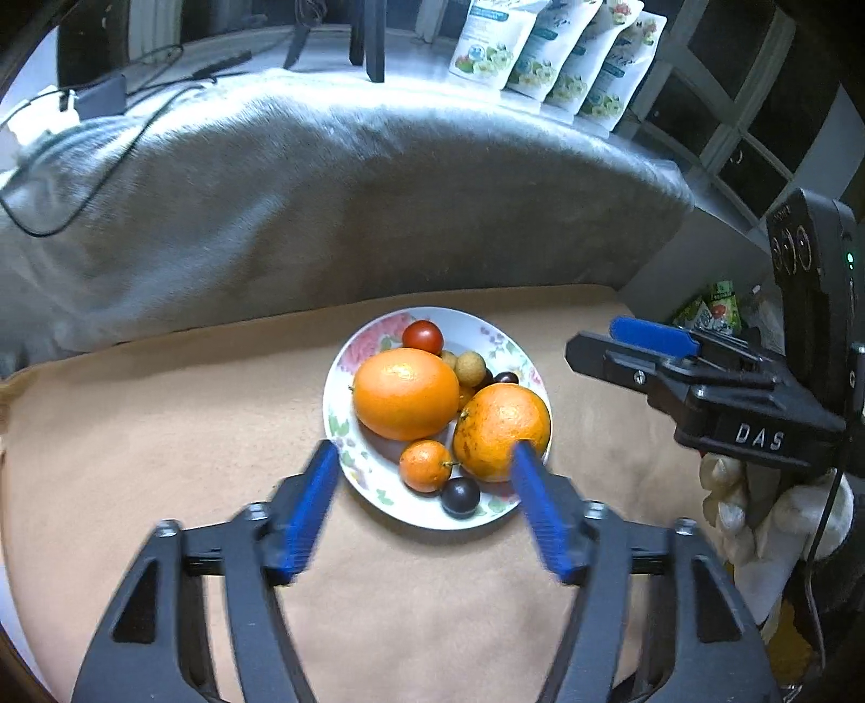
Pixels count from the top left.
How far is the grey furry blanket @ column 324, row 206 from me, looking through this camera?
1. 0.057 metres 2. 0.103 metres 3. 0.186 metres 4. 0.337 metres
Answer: 3. 0.186 metres
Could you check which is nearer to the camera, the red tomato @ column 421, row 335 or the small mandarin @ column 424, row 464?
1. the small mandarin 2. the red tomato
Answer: 1. the small mandarin
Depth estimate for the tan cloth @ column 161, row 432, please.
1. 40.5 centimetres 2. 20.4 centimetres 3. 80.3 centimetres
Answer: 2. 20.4 centimetres
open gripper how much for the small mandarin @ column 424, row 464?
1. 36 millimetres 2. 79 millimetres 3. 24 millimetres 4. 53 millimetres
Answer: 1. 36 millimetres
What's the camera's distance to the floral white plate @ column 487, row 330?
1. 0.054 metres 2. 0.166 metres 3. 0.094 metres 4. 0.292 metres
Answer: 4. 0.292 metres
